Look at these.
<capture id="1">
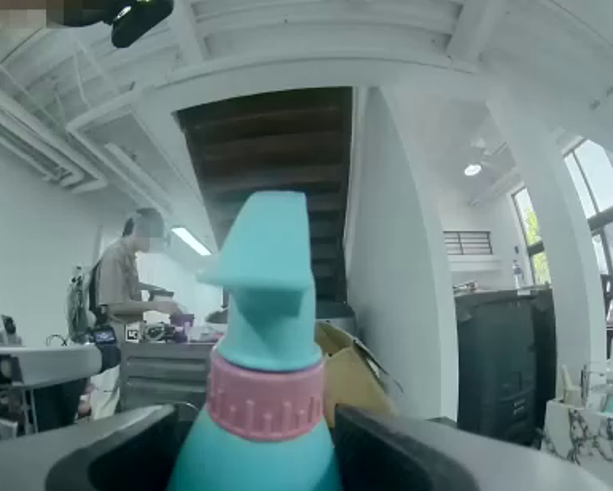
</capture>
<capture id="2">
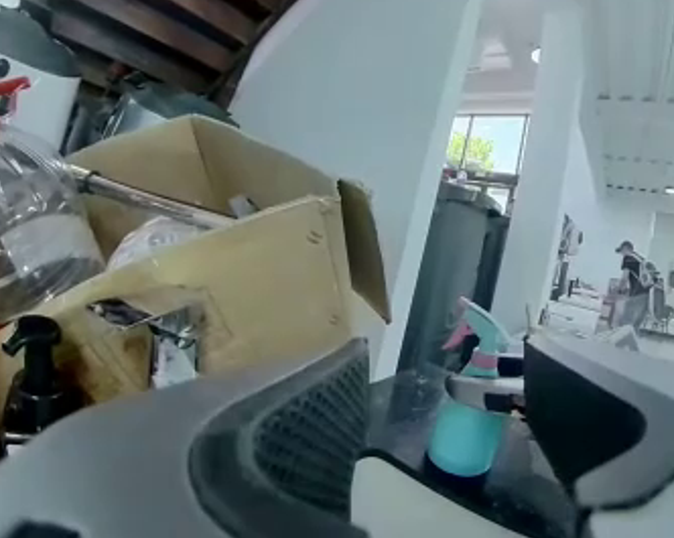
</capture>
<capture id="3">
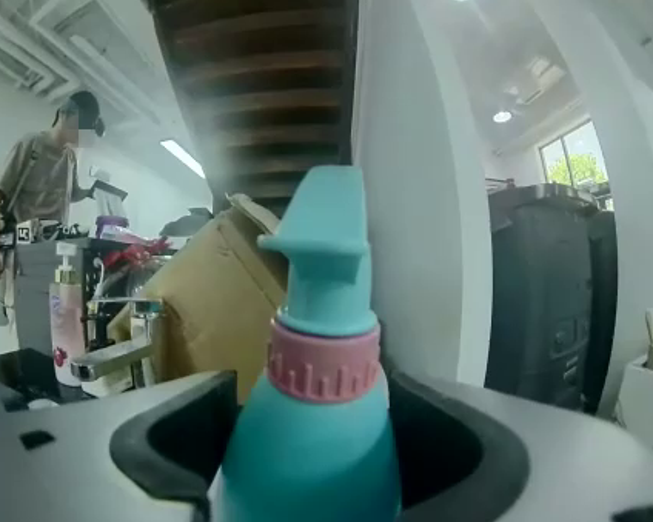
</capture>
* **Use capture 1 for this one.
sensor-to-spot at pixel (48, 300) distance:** 130 cm.
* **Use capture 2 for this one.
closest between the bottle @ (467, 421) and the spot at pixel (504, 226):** The bottle @ (467, 421).
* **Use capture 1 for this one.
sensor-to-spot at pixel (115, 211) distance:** 225 cm.
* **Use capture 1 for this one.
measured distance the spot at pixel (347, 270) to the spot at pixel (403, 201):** 153 cm.
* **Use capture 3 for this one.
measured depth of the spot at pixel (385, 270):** 124 cm.
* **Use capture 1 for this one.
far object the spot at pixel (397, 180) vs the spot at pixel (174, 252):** The spot at pixel (174, 252).
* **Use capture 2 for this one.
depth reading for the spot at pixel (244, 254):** 31 cm.
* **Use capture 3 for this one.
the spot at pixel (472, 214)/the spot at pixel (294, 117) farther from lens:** The spot at pixel (294, 117).
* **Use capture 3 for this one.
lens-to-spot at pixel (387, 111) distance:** 108 cm.
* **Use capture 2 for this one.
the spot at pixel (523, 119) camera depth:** 283 cm.
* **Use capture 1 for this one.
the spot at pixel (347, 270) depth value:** 282 cm.
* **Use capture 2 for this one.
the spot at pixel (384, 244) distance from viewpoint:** 88 cm.
